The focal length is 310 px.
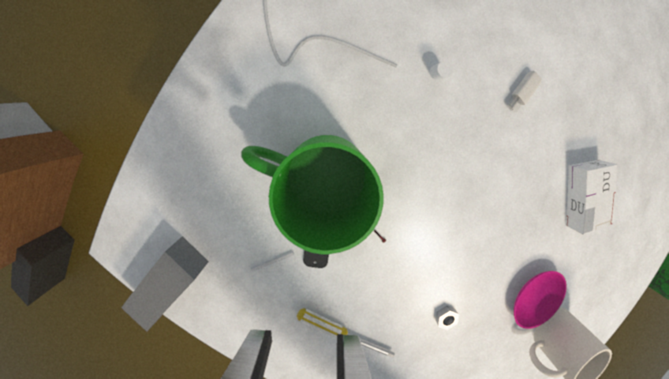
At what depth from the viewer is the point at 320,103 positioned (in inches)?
11.99

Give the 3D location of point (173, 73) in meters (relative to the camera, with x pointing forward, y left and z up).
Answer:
(0.292, 0.174, 0.125)

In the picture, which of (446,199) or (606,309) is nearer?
(446,199)

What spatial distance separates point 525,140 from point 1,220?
152.3 cm

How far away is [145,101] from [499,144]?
4.000 feet

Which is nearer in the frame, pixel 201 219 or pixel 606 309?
pixel 201 219

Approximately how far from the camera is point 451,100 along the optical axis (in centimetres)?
30.5

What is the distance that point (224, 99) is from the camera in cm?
30.1

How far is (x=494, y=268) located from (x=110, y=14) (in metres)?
1.55

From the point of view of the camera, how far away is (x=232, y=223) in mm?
331

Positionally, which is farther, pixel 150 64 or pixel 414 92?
pixel 150 64

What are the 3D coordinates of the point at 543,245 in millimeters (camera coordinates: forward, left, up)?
(346, -275, -73)

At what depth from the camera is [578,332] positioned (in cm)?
31.0

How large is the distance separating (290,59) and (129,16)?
1.20 meters

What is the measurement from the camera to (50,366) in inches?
55.68

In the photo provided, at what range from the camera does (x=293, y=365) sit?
37.8cm

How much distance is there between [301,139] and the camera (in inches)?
12.29
